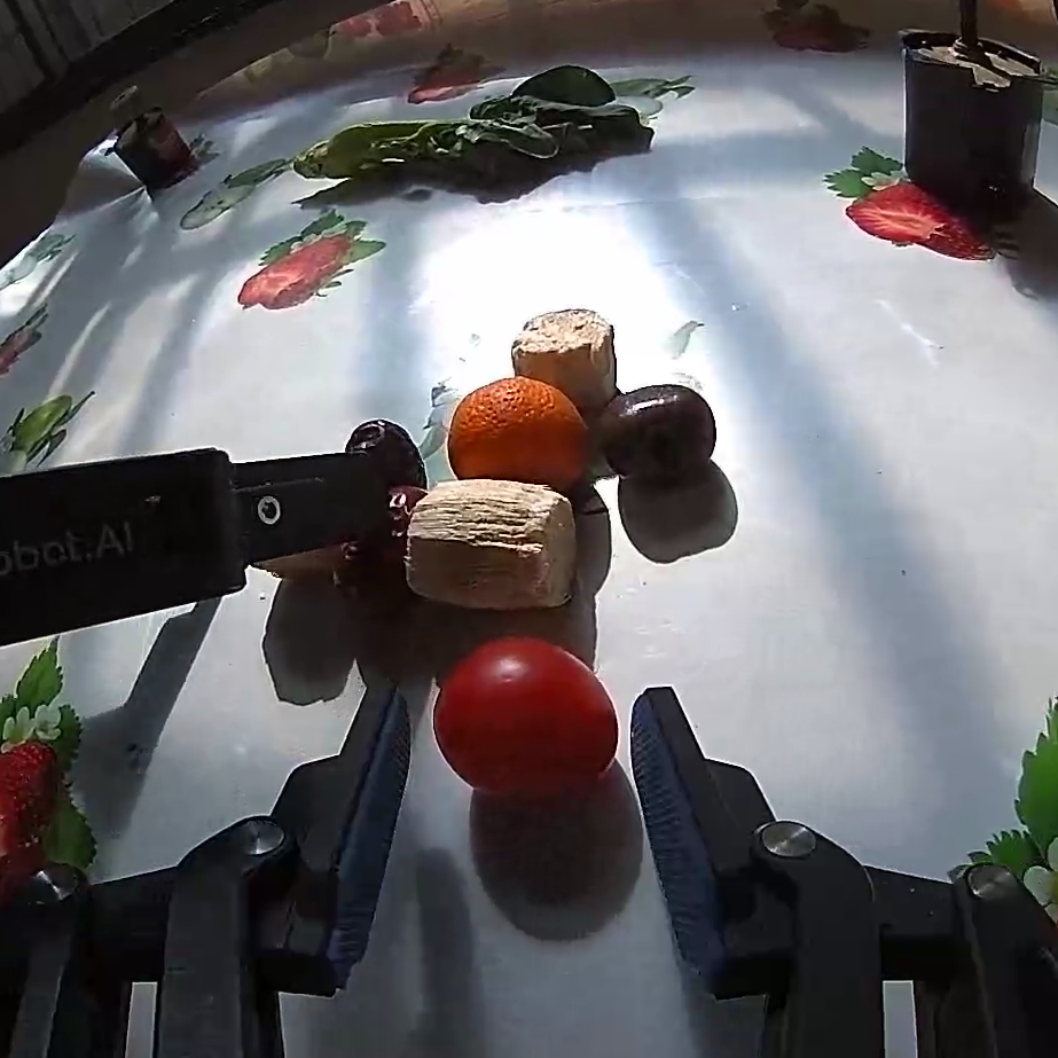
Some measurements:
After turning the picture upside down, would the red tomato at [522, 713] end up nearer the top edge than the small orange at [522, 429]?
Yes

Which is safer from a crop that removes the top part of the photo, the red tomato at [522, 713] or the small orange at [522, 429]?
The red tomato

